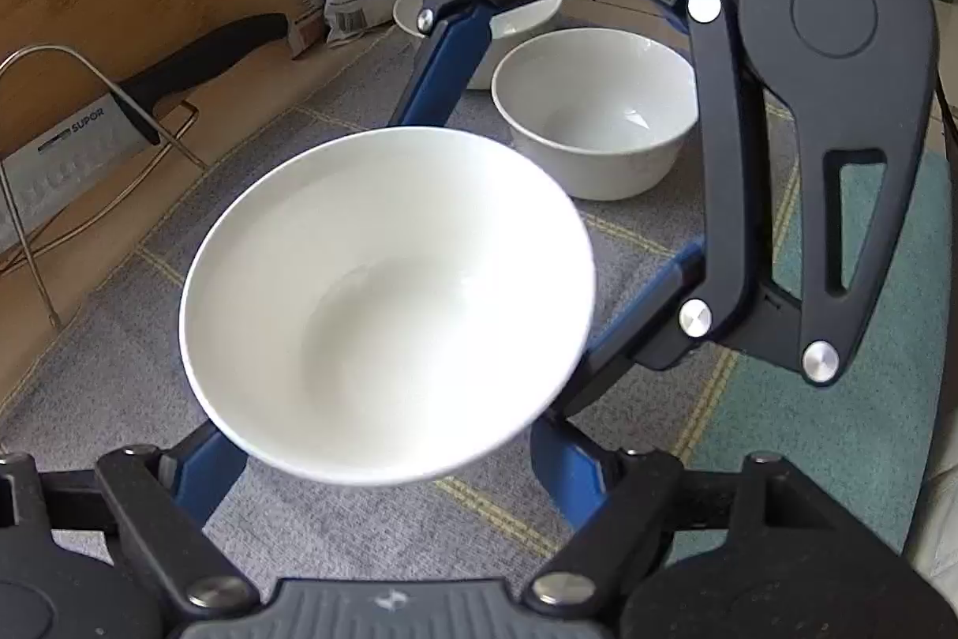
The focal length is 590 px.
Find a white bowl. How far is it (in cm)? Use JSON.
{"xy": [387, 306], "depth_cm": 17.9}
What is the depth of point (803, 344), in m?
0.084
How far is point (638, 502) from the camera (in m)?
0.081
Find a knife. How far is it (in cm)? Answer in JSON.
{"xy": [66, 159], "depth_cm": 30.7}
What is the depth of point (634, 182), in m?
0.262
